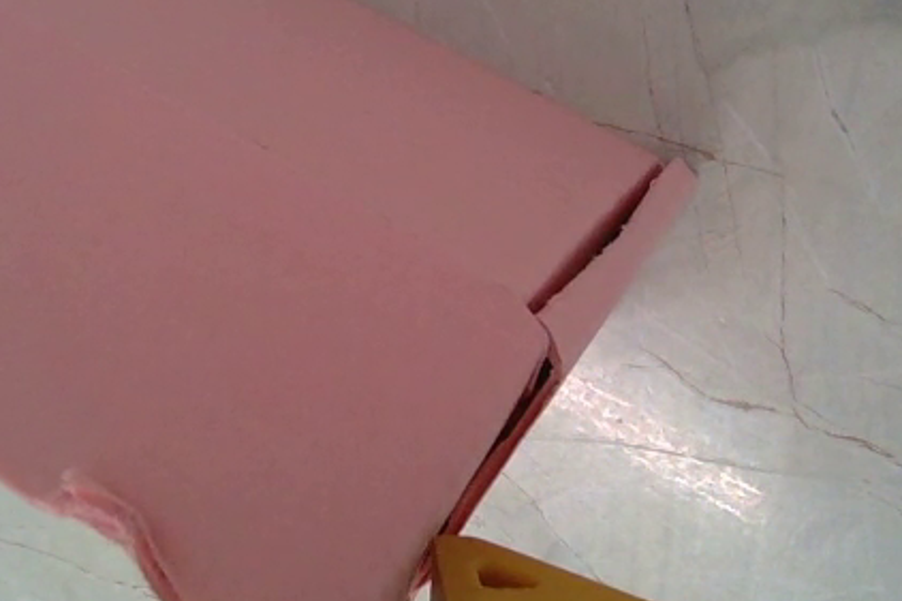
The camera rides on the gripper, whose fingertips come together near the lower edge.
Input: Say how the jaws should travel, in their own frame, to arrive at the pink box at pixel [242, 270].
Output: 17mm left, then 32mm up, then 13mm forward.
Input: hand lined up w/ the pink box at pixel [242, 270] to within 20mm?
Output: No.
